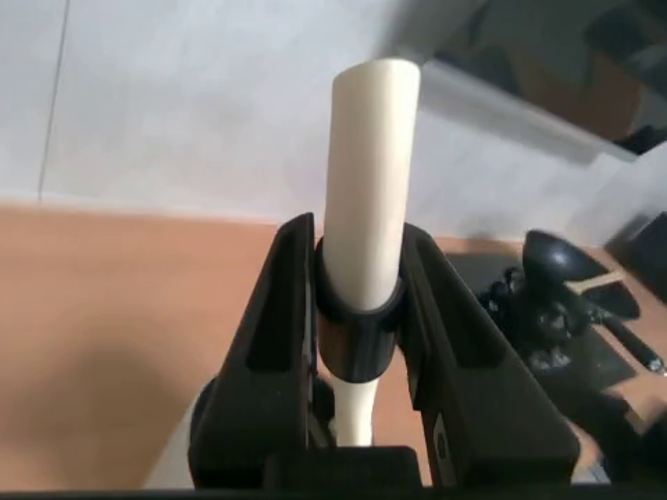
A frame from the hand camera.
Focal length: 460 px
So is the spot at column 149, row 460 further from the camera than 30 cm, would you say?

Yes.

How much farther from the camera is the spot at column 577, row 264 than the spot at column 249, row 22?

About 42.0 cm.

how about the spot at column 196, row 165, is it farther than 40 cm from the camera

Yes.

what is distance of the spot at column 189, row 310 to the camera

About 62.1 cm.

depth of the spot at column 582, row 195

About 135.8 cm.

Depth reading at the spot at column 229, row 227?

About 83.0 cm.

